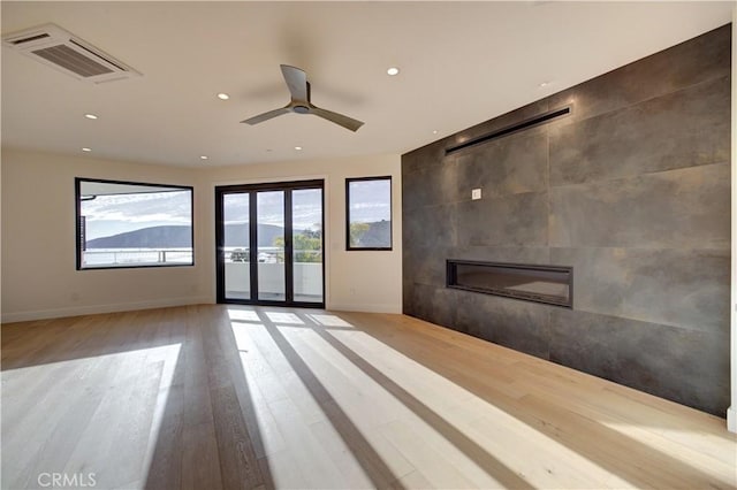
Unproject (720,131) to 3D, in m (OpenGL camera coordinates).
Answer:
(2.31, 0.75, -1.99)

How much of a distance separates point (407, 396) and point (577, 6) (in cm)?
277

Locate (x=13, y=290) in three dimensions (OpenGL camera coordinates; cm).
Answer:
(-518, -66, -442)

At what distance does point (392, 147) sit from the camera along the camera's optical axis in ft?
15.0

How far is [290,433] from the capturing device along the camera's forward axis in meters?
1.86

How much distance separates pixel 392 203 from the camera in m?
4.93

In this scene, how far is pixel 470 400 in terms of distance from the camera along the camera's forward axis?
2.22 metres

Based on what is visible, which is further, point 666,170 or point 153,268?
point 153,268

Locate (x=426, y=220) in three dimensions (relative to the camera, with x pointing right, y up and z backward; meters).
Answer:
(0.84, 0.36, -4.40)

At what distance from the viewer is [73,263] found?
15.9 feet

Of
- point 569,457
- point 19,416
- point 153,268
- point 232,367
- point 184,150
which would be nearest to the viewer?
point 569,457

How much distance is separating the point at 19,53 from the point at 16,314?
4262mm

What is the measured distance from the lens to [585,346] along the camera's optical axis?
2686mm

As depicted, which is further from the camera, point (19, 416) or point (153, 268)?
point (153, 268)

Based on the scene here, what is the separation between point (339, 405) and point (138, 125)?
3774 mm

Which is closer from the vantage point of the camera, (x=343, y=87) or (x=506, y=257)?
(x=343, y=87)

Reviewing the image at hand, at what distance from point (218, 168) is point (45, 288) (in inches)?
124

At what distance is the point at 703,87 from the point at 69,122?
19.0 ft

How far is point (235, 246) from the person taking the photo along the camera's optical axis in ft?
18.8

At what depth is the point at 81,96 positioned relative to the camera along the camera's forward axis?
2771mm

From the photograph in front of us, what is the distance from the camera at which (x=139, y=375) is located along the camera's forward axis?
2664 mm

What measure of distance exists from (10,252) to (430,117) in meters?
6.21

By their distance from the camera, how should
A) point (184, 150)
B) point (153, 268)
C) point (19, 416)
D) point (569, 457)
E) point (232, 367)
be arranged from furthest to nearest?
point (153, 268), point (184, 150), point (232, 367), point (19, 416), point (569, 457)
